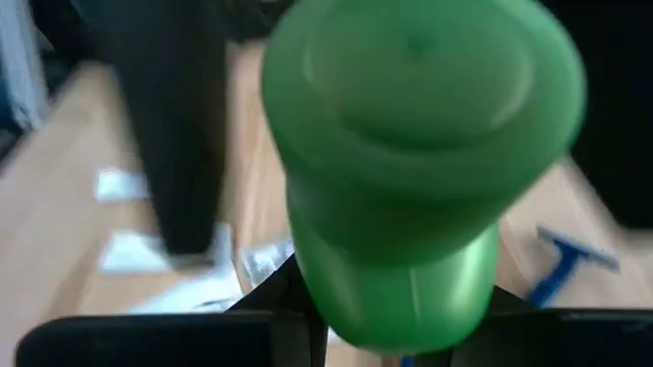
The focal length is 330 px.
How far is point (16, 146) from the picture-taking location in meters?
0.306

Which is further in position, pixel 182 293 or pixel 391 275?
pixel 182 293

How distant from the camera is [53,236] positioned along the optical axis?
0.240 metres

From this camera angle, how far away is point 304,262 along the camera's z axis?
2.69 inches

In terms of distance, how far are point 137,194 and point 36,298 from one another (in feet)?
0.290

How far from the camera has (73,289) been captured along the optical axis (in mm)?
212

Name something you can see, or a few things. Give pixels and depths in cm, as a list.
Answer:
- smooth round green bottle (412, 162): 4.4 cm

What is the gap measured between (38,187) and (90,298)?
0.132 metres

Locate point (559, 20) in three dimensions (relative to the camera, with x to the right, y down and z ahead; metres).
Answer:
(0.036, -0.026, 0.053)

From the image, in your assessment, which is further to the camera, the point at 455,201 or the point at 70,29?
the point at 70,29

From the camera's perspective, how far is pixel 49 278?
0.219 metres

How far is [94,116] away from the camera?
0.323 m

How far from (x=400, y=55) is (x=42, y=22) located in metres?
0.470

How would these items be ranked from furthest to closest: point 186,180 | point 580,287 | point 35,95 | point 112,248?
1. point 35,95
2. point 112,248
3. point 580,287
4. point 186,180

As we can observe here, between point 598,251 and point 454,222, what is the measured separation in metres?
0.205

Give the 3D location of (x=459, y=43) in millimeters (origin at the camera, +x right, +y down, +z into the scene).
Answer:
(18, -20, 47)

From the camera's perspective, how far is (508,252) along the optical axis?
0.653 ft

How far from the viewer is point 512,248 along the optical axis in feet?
0.657
